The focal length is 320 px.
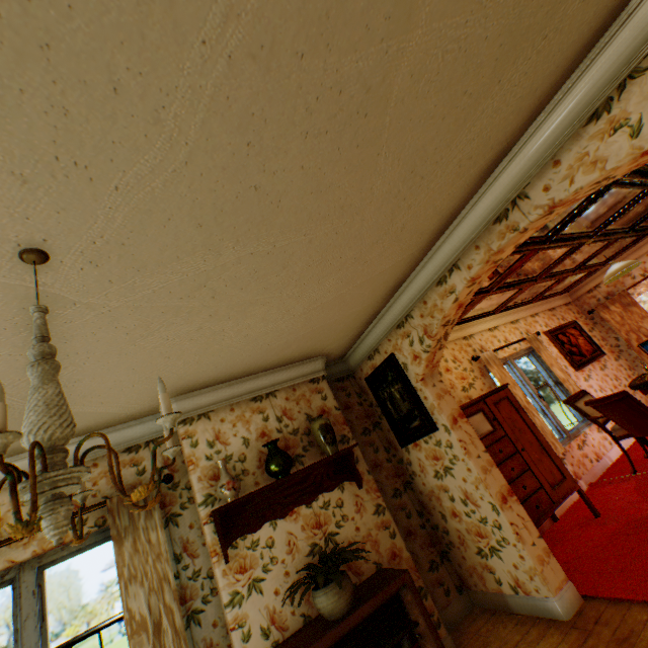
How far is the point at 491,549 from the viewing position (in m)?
3.28

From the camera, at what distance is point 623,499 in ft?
13.7

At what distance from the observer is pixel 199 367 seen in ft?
10.1

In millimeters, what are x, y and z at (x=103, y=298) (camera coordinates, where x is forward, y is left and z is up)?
(1865, 1268, 149)

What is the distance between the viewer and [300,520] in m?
3.21

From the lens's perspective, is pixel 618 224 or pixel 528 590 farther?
pixel 618 224

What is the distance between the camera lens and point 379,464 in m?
4.16

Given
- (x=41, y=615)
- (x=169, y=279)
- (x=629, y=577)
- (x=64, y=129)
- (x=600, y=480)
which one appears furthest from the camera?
(x=600, y=480)

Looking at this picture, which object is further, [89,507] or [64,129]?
[89,507]

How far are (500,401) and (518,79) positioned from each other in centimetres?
394

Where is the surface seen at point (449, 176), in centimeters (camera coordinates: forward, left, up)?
(230, -89, 105)

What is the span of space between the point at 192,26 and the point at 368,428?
423 cm

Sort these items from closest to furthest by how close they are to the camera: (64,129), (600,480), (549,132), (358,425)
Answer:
1. (64,129)
2. (549,132)
3. (358,425)
4. (600,480)

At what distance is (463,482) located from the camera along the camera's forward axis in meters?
3.43

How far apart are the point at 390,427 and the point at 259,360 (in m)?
1.96

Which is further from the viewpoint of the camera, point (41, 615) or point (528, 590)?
point (528, 590)

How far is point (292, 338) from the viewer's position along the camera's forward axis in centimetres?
344

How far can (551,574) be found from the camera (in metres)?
2.92

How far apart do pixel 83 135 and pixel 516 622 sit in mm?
4758

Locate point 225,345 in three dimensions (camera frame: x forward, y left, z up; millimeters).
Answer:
(2945, 897, -198)

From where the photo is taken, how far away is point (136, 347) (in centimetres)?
239

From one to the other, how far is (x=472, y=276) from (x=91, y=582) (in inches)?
2739

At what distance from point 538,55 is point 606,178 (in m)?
0.92
